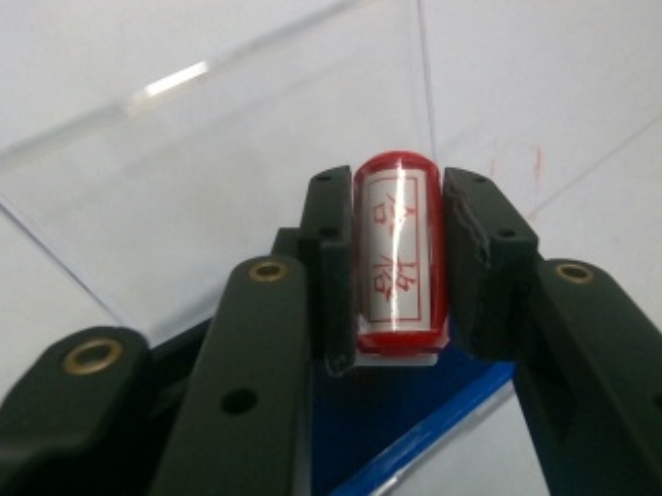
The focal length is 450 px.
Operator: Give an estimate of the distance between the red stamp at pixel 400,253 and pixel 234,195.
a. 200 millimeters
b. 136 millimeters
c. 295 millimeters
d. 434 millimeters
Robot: b
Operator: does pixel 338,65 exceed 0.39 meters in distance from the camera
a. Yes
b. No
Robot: b
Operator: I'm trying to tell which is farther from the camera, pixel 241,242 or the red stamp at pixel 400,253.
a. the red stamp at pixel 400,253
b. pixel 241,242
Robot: b
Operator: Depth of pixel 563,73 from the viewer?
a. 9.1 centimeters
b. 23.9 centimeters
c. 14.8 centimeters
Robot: b
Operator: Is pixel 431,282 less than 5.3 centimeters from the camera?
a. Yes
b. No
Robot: b
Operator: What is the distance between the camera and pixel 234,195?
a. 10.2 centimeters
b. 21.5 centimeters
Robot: b
